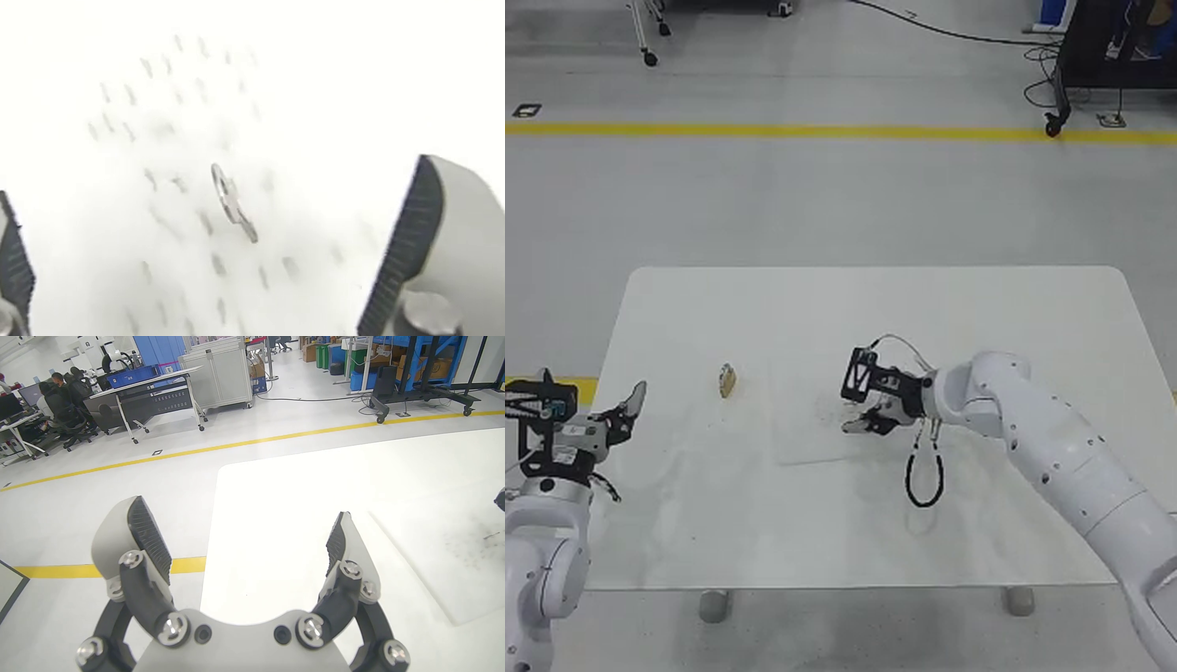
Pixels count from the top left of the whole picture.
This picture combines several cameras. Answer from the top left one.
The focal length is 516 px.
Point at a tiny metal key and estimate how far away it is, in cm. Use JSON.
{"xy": [235, 202], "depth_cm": 17.7}
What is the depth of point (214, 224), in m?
0.176
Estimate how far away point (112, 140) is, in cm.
18.0
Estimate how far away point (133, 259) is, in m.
0.174
